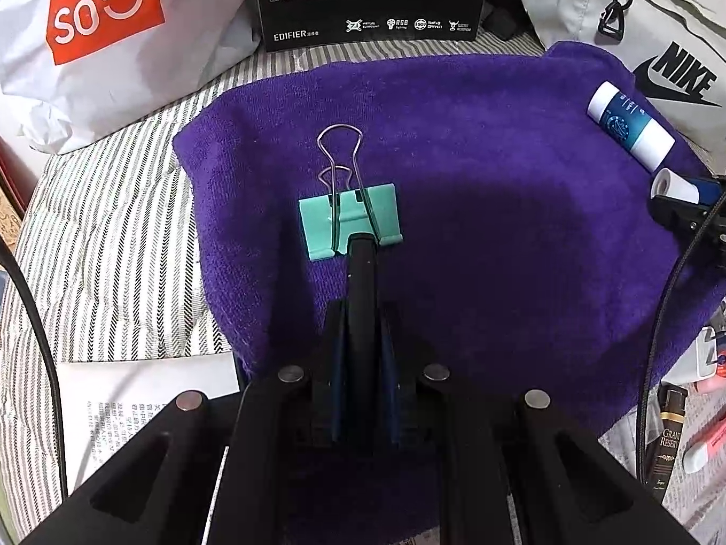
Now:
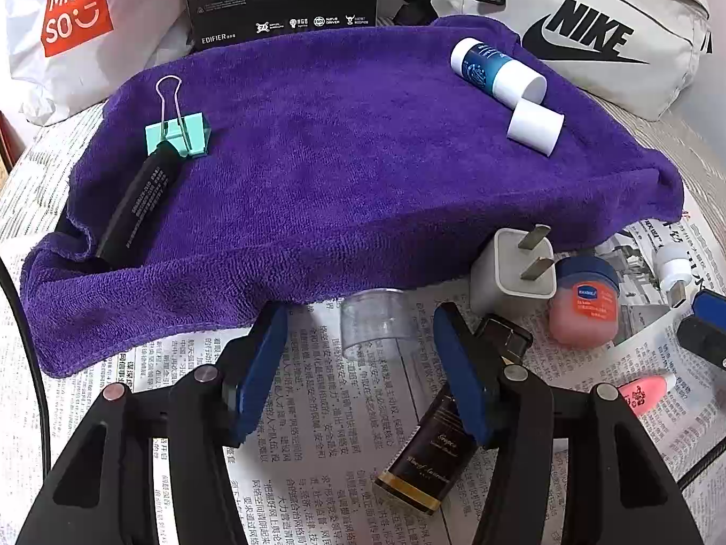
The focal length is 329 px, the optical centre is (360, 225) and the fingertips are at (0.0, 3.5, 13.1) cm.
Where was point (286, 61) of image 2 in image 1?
[431, 90]
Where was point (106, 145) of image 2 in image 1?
[248, 244]
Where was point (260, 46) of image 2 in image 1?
[404, 70]
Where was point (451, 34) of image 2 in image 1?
[580, 69]
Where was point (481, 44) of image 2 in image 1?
[620, 93]
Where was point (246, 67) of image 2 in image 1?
[389, 95]
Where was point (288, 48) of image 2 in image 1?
[437, 76]
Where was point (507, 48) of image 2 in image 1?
[631, 94]
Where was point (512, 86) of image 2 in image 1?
[653, 148]
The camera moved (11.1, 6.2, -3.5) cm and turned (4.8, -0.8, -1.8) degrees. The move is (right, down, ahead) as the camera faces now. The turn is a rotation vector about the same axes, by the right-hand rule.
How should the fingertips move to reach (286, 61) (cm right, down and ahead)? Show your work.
Same point in image 1: (431, 90)
Lens distortion: too large to triangulate
Depth ≈ 23.0 cm
Right of the camera ≈ -5.8 cm
Down from the camera ≈ -12.9 cm
From the fingertips = (right, down, depth) - fingertips = (-5.8, -12.9, 23.0) - (0.0, 3.5, 13.1) = (-5.8, -16.4, 9.9) cm
Would the fingertips close on that exact spot? no
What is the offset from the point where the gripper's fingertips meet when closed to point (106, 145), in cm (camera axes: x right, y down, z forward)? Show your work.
Same point in image 1: (248, 244)
Lens distortion: too large to triangulate
Depth ≈ 15.1 cm
Right of the camera ≈ -15.4 cm
Down from the camera ≈ -4.9 cm
From the fingertips = (right, down, depth) - fingertips = (-15.4, -4.9, 15.1) - (0.0, 3.5, 13.1) = (-15.4, -8.4, 2.0) cm
Would the fingertips close on that exact spot? no
